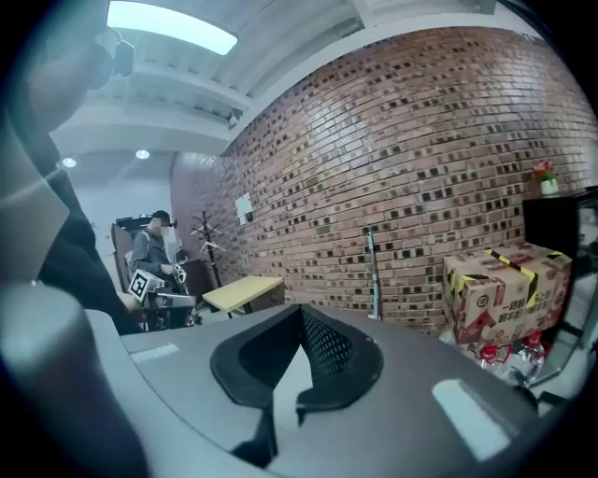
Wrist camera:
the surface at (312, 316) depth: 9 cm
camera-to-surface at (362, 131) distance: 74 cm
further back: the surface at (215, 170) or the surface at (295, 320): the surface at (215, 170)
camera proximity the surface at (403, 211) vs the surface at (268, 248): the surface at (403, 211)
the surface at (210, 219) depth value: 215 cm
